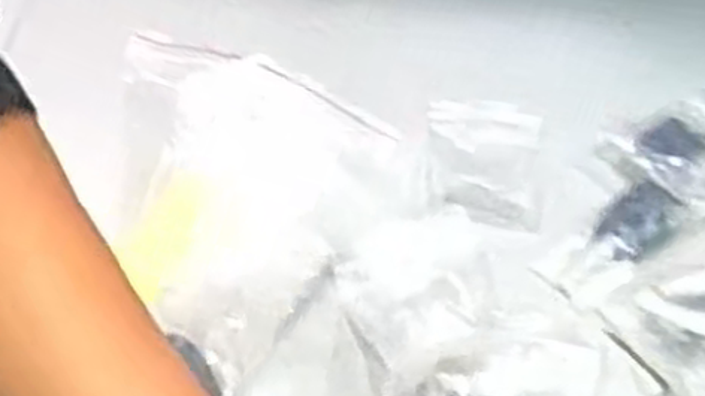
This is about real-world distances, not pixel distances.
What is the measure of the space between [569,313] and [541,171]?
0.302 feet

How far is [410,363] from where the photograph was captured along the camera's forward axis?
541 mm

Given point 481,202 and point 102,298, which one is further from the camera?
point 481,202

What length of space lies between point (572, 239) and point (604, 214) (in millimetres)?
24

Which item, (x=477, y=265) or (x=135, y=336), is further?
(x=477, y=265)

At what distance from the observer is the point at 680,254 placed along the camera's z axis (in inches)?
23.04

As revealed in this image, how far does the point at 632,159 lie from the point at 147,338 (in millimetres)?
416

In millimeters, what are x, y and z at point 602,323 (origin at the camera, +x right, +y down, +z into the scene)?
(133, 67, 566)

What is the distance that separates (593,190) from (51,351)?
1.387ft

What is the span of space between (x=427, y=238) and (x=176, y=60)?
0.174 meters

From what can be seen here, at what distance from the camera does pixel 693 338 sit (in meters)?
0.556

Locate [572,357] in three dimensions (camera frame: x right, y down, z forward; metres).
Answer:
(0.114, 0.083, 0.551)

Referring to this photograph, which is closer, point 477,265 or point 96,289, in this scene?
point 96,289

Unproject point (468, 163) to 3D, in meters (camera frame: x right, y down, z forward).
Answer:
(0.067, -0.020, 0.619)

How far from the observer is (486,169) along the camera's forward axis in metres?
0.619

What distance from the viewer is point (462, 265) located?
0.583 meters

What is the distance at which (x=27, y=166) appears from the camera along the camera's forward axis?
0.836 feet

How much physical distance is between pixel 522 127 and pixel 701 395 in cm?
19.2

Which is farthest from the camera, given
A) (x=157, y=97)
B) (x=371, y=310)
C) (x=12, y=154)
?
(x=371, y=310)

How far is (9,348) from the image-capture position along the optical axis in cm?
24.4

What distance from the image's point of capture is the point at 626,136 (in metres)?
0.629

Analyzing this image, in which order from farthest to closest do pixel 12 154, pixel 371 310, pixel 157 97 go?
1. pixel 371 310
2. pixel 157 97
3. pixel 12 154

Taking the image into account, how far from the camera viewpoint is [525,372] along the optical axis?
0.543 meters
